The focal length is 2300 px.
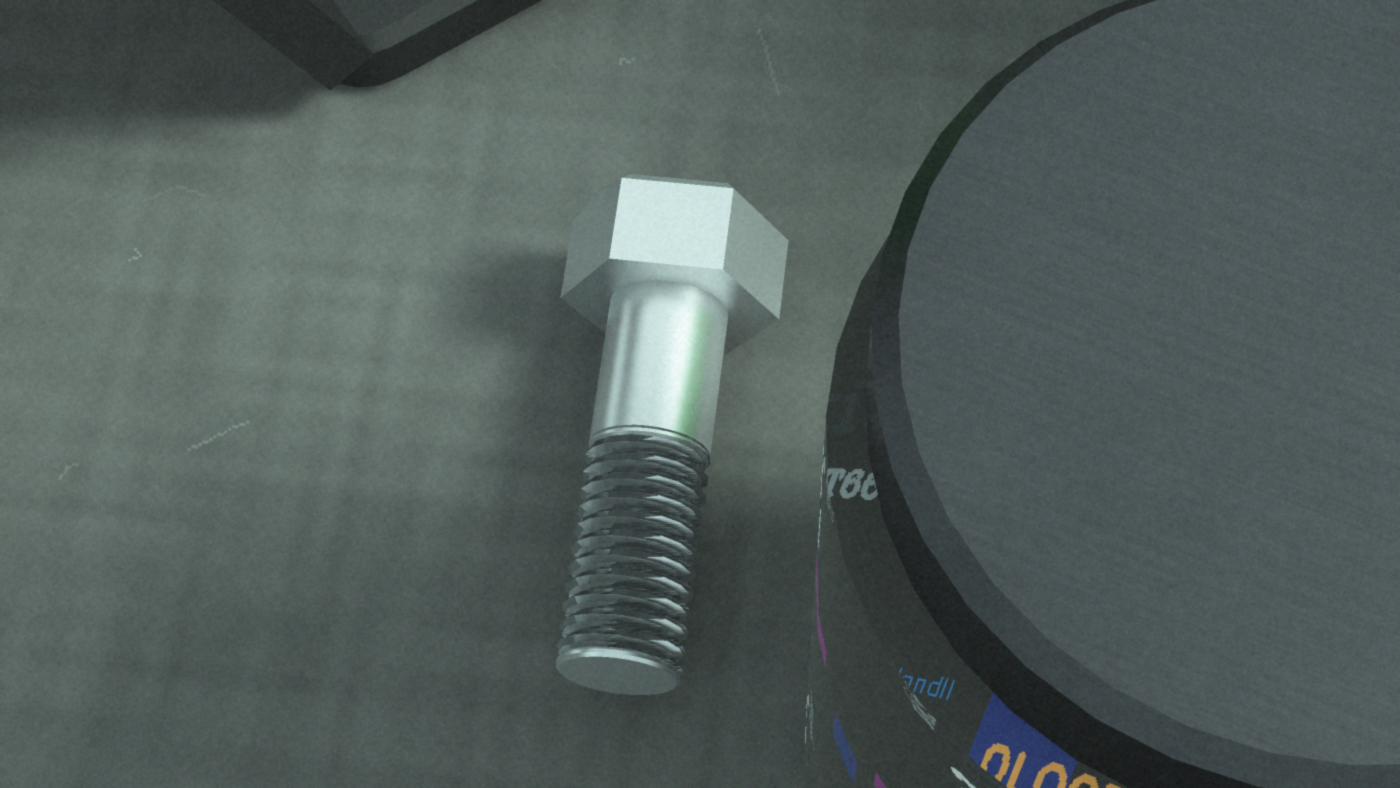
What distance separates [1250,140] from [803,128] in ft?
0.484

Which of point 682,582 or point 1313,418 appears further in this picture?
point 682,582

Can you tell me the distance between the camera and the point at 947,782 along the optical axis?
193 millimetres

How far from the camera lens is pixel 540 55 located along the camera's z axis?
33.2cm

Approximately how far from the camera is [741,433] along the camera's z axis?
306 millimetres

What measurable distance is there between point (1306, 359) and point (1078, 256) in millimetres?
19

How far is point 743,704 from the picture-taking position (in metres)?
0.291

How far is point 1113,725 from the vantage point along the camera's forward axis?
0.165 metres

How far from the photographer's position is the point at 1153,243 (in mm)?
179

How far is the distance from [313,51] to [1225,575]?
0.181 meters

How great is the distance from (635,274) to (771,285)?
0.019 meters

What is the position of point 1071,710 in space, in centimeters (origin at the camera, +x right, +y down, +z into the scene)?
(2.7, 2.3, 16.7)

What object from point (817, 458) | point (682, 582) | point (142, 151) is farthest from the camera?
point (142, 151)

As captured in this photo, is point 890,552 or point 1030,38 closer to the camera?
point 890,552

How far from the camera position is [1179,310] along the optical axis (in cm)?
17.6

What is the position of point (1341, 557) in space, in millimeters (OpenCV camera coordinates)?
(47, 12, 168)

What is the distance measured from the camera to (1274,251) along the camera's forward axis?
0.584 ft

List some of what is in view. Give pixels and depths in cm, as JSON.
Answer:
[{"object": "bolt", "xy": [655, 409], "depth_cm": 28.6}]
